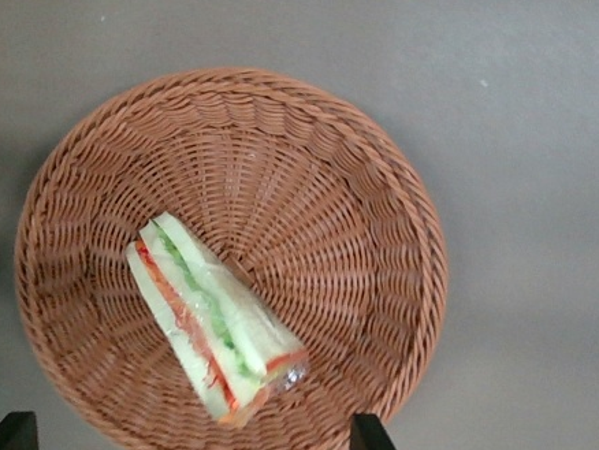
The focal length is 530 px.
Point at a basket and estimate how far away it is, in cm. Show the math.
Location: (369, 189)
Edge pixels: (59, 391), (400, 153)
Apparent size = √((400 - 59)² + (391 - 153)²) = 416 px
Physical size ≈ 29.1 cm
Distance from the camera = focal length × physical size / apparent size = 530 × 29.1 / 416 = 37.1 cm
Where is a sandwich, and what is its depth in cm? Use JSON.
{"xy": [214, 326], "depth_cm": 32.0}
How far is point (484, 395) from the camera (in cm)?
42.3
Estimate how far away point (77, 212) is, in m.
0.382
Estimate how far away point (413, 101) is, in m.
0.367
